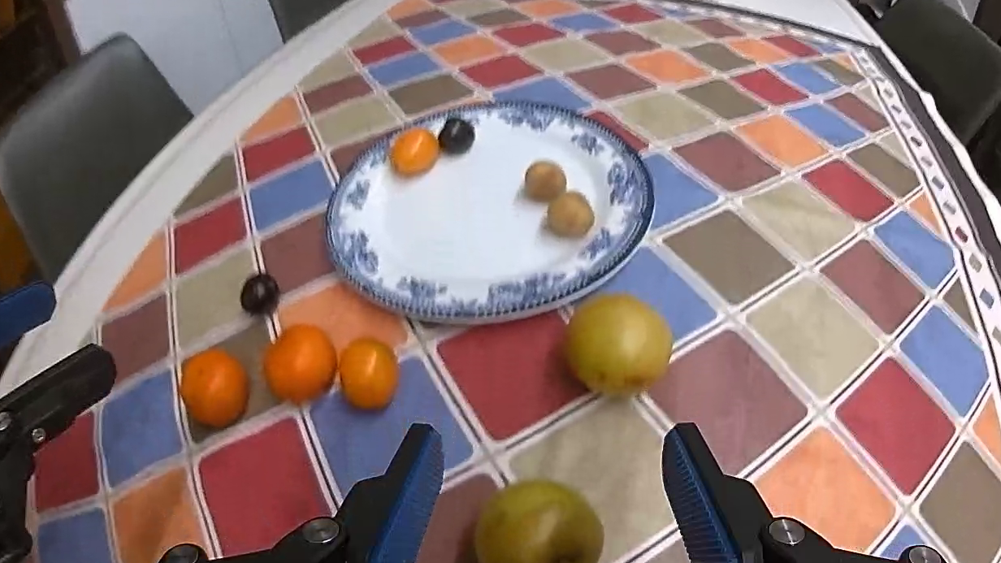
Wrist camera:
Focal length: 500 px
Relative to the blue-and-white plate near (x=452, y=244), is the yellow fruit near (x=619, y=343) up or down in the image? Return JSON.

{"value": "down"}

Looking at the gripper camera image, is the yellow fruit near (x=619, y=343) narrower than 2cm? Return JSON.

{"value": false}

in this photo, which way does the yellow fruit near (x=619, y=343) have to slide to end up at the blue-and-white plate near (x=452, y=244): right or left? Return JSON.

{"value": "left"}

Relative to the green pear near (x=538, y=541), how far left/right, up/down and forward/back is the blue-and-white plate near (x=452, y=244), using the camera's directions? Answer in centimeters. No need to be exact. Count right and up and forward as positive. Return JSON.

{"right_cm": -6, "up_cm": 12, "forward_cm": 14}

